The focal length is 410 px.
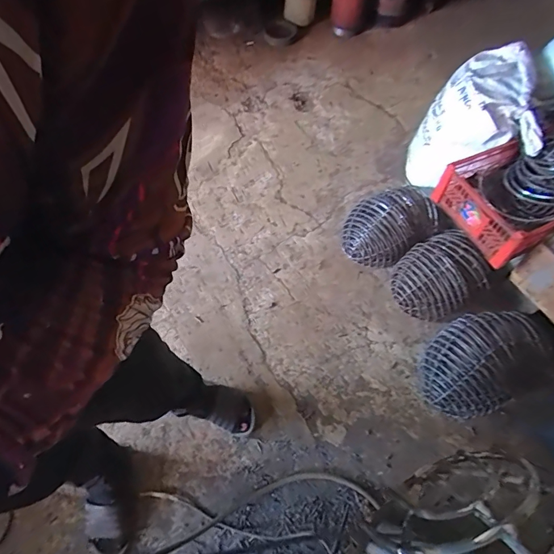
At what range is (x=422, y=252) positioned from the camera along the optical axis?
4.198 feet

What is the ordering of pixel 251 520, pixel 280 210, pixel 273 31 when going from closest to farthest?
pixel 251 520
pixel 280 210
pixel 273 31

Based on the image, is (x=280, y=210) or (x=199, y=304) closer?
(x=199, y=304)

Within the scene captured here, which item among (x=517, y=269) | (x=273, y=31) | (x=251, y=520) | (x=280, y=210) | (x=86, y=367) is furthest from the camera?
(x=273, y=31)

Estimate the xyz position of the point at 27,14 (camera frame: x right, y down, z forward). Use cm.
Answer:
(-8.6, -9.1, 14.1)

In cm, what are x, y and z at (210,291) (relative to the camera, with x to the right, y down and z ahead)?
(-21.5, 4.6, 133.0)

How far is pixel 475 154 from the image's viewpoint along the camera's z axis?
1318mm

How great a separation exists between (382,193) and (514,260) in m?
0.468

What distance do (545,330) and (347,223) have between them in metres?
0.670

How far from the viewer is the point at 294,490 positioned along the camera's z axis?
1067 mm

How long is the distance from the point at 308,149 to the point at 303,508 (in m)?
1.240

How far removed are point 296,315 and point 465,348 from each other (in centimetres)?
48.8

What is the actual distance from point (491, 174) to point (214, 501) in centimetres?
120.3

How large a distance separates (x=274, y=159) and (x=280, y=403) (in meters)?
0.930

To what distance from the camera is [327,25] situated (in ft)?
5.821

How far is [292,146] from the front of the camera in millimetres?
1619

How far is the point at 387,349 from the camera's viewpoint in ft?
4.102

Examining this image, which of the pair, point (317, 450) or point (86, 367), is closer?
point (86, 367)

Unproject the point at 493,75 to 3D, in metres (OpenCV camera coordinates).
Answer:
(0.618, -0.577, 1.163)

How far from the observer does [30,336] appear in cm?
24.9

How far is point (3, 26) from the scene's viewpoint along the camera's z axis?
0.458 ft

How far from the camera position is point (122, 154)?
21.4cm

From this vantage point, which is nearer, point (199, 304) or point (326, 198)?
point (199, 304)
